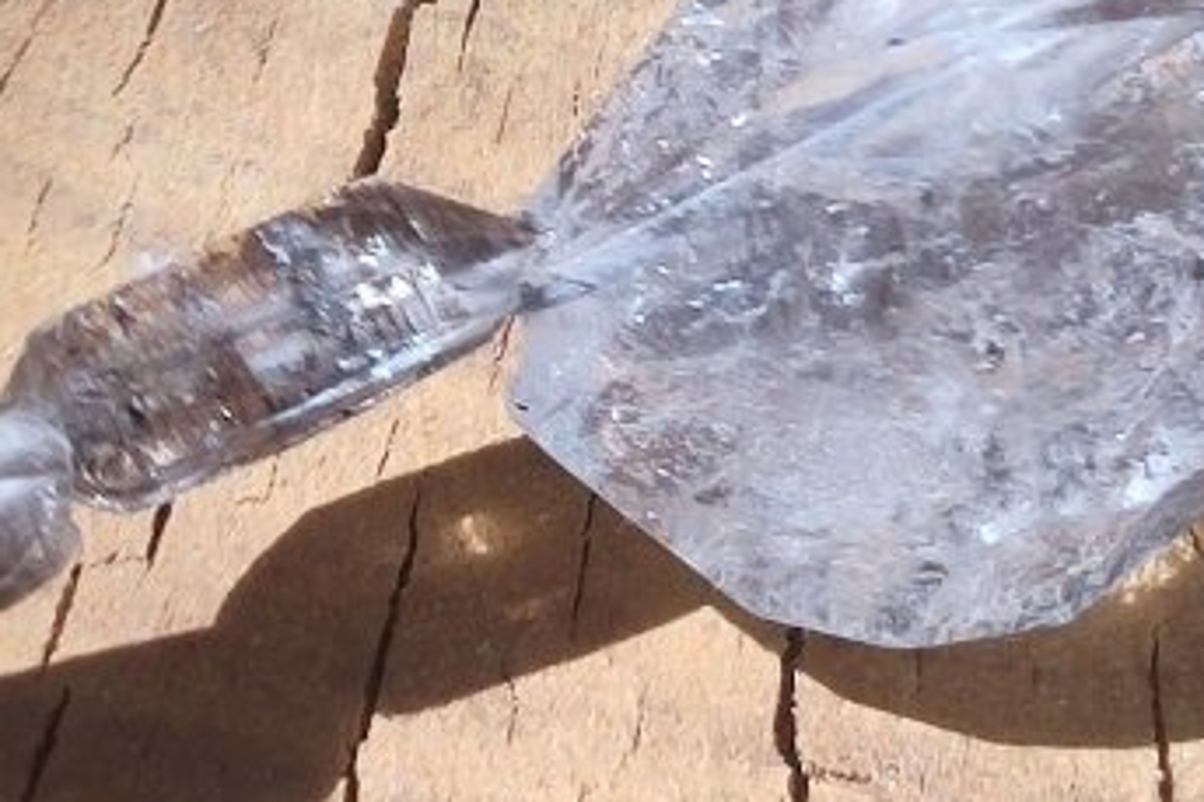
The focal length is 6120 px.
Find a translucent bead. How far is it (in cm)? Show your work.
Location: (267, 337)
Edges: (57, 422), (519, 236)
Span in pixels = √((519 − 57)² + (422 − 236)²) = 498 px
True span ≈ 1.3 cm
Depth = focal length × true span ÷ span in pixels = 6120 × 1.3 ÷ 498 = 16.0 cm
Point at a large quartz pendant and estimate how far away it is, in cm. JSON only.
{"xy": [953, 253], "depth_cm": 15.9}
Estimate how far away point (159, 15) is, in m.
0.17
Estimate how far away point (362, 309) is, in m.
0.16
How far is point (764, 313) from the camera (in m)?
0.16
